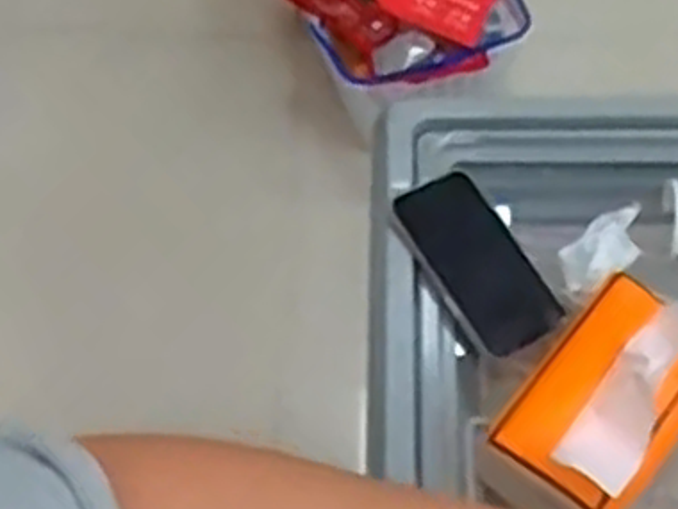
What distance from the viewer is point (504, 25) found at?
1.756 m

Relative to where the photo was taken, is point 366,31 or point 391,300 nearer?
point 391,300

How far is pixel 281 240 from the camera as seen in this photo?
221.4 centimetres

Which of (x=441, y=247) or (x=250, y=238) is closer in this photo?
(x=441, y=247)

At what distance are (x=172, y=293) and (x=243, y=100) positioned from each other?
15.39 inches

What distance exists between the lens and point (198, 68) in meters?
2.120

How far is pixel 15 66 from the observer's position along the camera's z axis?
2.055 meters

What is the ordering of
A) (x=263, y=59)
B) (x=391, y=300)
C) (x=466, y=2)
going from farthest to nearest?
(x=263, y=59)
(x=466, y=2)
(x=391, y=300)

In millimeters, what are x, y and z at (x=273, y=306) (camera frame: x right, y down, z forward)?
(-123, 98, 2212)

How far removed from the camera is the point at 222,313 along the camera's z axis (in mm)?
2221

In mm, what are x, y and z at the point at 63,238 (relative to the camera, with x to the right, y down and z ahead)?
(-509, -30, 2184)

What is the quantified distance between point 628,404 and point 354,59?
113.4cm

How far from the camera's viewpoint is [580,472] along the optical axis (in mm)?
700

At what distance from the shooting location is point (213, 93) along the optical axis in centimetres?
214.5

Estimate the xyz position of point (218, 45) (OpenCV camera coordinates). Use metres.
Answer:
(-0.215, -0.375, 2.098)

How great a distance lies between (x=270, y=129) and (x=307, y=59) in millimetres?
154

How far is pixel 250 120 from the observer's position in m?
2.154

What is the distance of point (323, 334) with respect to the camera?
86.24 inches

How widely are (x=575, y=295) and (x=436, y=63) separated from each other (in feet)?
3.156

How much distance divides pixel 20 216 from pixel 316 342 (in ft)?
1.927

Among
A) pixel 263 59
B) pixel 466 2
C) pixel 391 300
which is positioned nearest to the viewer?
pixel 391 300

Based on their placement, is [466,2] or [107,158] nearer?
[466,2]

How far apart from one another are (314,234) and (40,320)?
1.770ft
